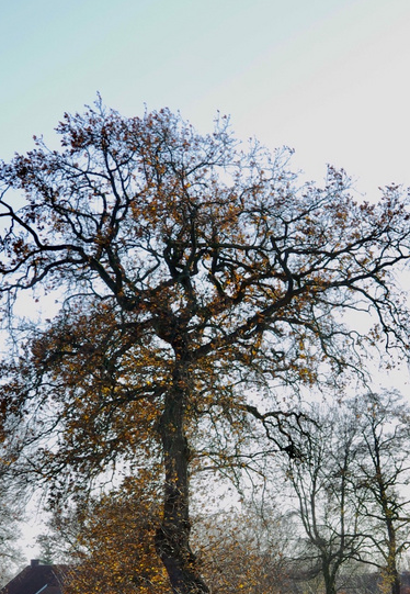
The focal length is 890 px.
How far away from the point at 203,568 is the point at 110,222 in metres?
9.03

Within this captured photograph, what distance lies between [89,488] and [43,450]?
4.77 ft

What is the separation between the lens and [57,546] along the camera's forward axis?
4065cm

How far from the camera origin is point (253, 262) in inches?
859

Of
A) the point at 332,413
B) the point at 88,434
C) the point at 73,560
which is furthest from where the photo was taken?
the point at 332,413

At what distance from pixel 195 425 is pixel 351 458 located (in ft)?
97.1

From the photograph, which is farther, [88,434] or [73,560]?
[73,560]

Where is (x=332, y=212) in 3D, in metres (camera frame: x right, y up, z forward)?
(3.12, 2.05, 21.82)

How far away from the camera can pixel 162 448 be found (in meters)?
21.3

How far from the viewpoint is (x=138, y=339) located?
2123 centimetres

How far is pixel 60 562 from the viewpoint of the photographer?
1751 inches

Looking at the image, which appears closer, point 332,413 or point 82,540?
point 82,540

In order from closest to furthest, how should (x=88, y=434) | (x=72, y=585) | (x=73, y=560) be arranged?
(x=88, y=434), (x=72, y=585), (x=73, y=560)

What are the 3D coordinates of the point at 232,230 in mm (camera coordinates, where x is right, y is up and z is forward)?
(704, 1640, 22312)

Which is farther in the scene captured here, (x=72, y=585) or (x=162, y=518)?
(x=72, y=585)

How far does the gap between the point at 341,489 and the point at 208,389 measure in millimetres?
26383

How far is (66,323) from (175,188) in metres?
4.21

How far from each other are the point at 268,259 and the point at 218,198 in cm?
205

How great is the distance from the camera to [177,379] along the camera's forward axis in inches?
803

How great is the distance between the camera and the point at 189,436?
22.1 metres

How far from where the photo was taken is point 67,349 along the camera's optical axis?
808 inches

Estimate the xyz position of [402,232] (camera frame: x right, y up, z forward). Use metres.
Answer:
(4.82, 1.59, 21.61)

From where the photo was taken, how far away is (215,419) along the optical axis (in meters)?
21.2
